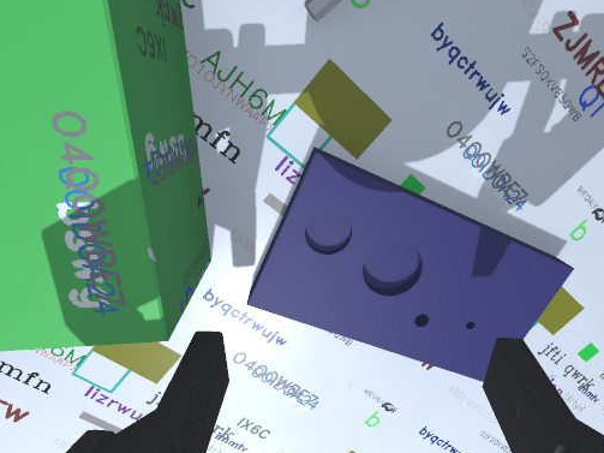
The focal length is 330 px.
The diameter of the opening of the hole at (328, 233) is 2.1cm.
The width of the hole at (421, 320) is 0.8cm.
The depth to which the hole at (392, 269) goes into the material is 0.6cm.
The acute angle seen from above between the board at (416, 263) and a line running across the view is 23 deg.
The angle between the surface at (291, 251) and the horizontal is 0 deg.
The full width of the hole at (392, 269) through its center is 2.9cm.
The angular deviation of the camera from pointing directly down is 21 deg.
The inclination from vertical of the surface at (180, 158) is 0 deg.
